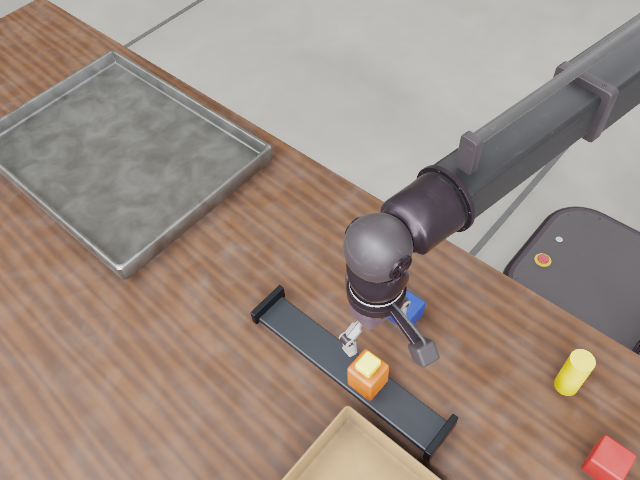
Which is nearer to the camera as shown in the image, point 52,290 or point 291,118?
point 52,290

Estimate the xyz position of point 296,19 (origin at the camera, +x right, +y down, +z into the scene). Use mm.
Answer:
(-119, -1114, 3038)

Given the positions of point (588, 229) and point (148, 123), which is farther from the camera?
point (588, 229)

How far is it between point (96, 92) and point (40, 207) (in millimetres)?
356

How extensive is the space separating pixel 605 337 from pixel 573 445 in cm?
19.9

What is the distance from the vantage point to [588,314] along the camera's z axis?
165.4 cm

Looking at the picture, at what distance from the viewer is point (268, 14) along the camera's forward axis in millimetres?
3078

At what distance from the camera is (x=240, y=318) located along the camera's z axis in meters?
1.051

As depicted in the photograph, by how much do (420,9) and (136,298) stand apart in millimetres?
2465

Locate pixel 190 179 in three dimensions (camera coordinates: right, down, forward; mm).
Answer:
(-268, -125, 1245)

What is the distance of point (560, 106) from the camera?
712 millimetres

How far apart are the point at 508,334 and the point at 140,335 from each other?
2.058ft

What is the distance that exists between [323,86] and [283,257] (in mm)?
1753

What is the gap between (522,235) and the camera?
216.4 centimetres

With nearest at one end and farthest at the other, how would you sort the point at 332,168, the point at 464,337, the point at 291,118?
the point at 464,337
the point at 332,168
the point at 291,118

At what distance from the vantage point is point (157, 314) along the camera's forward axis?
106.6 centimetres

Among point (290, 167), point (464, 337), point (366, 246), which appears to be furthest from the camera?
point (290, 167)

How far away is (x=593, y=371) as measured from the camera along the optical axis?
0.958 m

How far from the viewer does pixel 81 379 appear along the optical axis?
3.279 ft

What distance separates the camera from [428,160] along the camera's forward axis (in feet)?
7.904

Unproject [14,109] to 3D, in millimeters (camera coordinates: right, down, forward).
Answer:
(-692, -295, 1361)

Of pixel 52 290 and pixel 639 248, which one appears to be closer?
pixel 52 290

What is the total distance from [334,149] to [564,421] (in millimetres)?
1720
